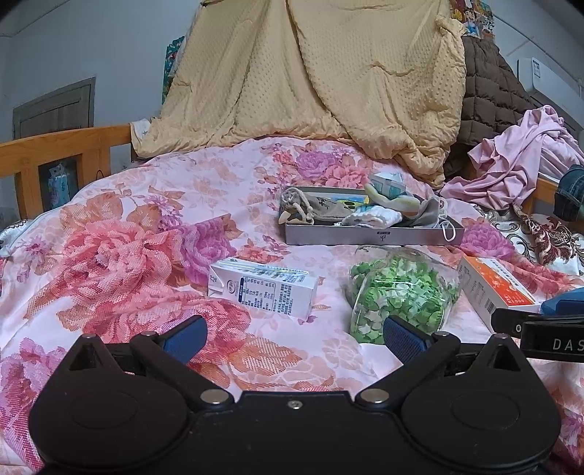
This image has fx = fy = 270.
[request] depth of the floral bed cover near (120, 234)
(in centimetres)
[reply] 26.0 centimeters
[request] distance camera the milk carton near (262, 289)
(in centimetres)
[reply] 26.6 centimeters
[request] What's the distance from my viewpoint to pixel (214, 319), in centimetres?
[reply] 22.6 centimeters
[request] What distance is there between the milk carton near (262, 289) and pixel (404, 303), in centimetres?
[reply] 13.9 centimeters
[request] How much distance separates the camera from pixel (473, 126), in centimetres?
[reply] 69.0 centimeters
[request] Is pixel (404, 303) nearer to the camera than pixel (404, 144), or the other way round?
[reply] Pixel (404, 303)
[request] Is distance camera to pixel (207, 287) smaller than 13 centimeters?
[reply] No
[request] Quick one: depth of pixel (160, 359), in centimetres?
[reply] 7.5 centimeters
